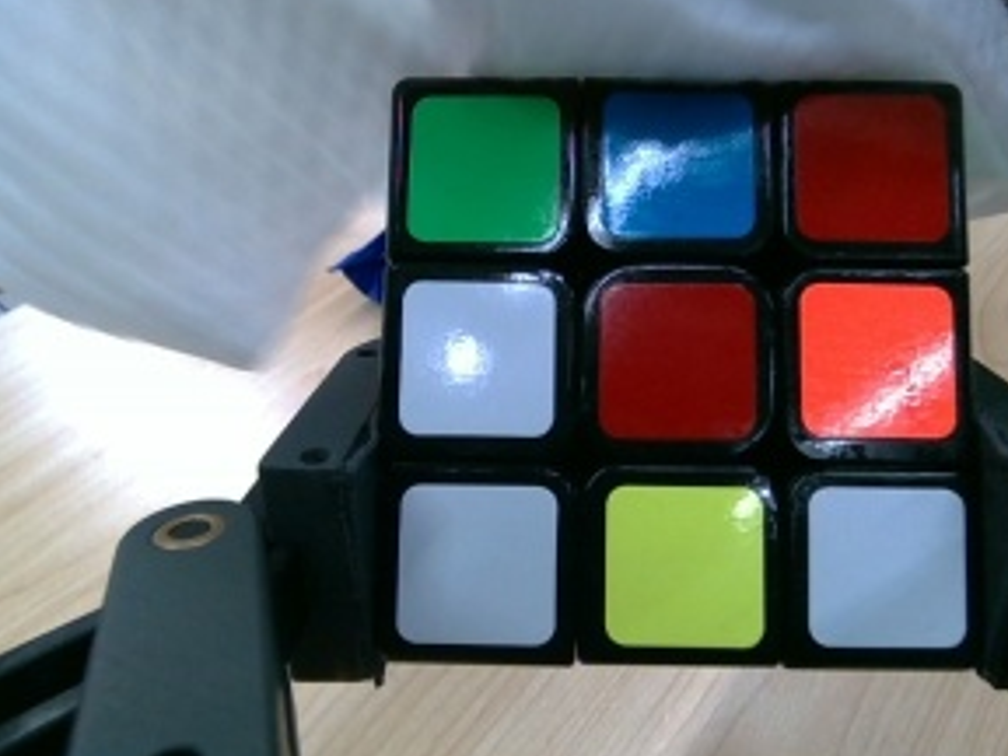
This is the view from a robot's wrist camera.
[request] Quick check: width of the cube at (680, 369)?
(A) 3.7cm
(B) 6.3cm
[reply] B
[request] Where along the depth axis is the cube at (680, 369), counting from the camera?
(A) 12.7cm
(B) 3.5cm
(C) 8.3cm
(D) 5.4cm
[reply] C
